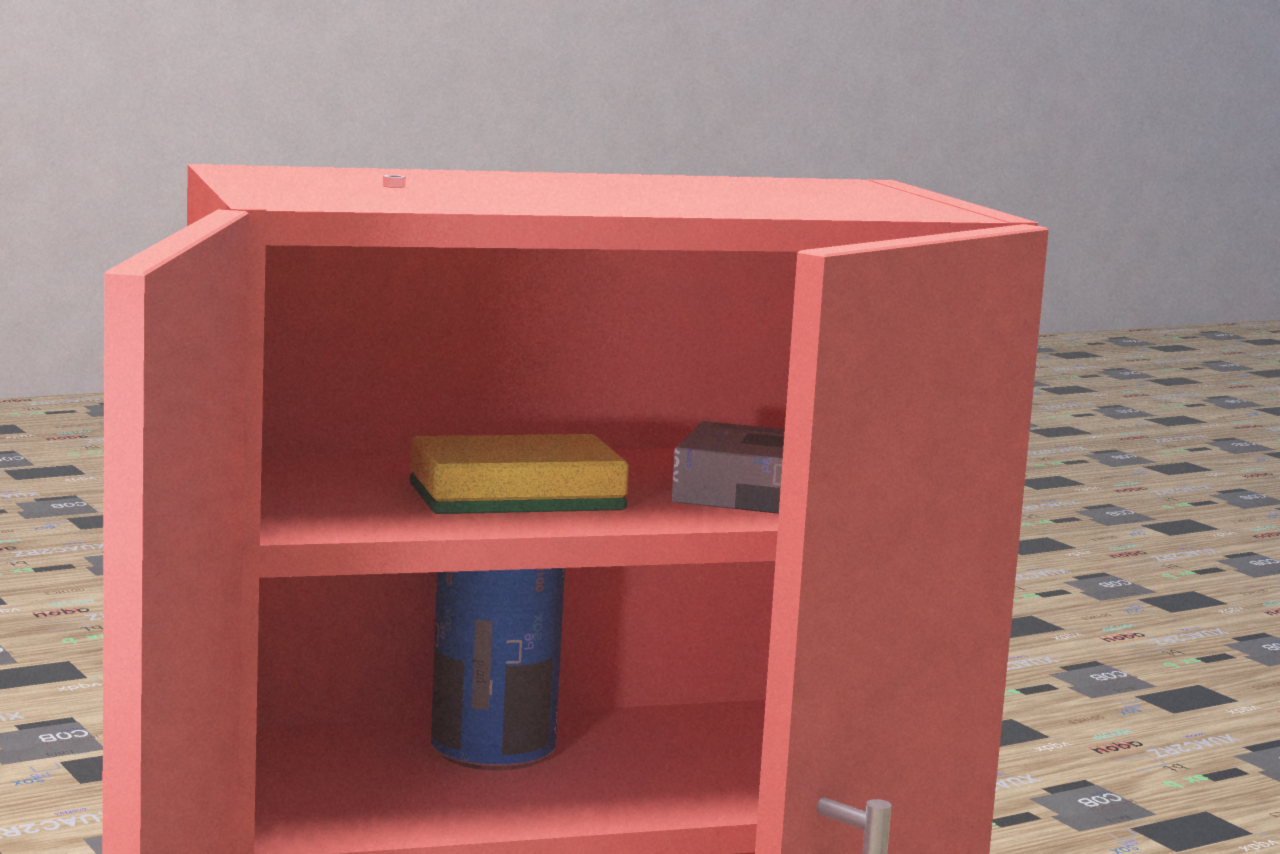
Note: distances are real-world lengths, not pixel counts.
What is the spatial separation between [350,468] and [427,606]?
0.345 feet

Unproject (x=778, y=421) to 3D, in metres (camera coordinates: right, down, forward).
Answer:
(0.077, -0.003, 1.245)

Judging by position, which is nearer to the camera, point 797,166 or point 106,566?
point 106,566

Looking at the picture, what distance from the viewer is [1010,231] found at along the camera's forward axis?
1.037m

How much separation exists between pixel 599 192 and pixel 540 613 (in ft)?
0.710

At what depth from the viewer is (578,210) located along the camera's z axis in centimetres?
102.4

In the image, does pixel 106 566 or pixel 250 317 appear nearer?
pixel 106 566

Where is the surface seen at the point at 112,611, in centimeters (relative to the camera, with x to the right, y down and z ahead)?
(-19.1, 6.7, 80.5)

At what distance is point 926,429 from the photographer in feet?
3.309

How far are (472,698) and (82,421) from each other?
2.262 meters

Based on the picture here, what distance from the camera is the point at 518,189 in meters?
1.094

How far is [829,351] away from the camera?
3.078 ft

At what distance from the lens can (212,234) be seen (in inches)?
34.95

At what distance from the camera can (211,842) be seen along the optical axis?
3.146ft

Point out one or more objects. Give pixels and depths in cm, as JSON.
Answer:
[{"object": "nut", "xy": [394, 181], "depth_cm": 107.0}]

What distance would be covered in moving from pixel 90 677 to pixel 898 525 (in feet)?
4.488

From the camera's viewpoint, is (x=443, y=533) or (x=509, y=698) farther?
(x=509, y=698)

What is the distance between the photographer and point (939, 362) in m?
1.007
